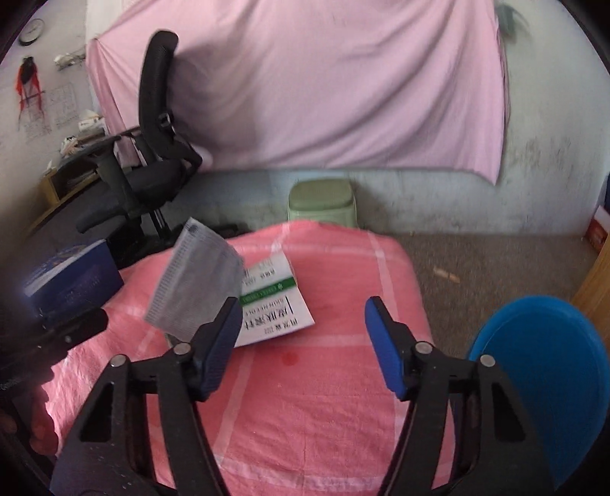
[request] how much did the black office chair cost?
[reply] can't tell from the photo
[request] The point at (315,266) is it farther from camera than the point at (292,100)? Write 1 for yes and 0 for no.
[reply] 0
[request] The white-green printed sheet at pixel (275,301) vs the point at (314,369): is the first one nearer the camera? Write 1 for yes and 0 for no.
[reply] 0
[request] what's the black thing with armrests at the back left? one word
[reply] chair
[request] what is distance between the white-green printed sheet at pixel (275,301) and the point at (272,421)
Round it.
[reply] ~9 cm
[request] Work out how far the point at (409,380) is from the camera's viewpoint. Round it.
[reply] Depth: 6 cm.
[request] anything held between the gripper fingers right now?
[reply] no, nothing between them
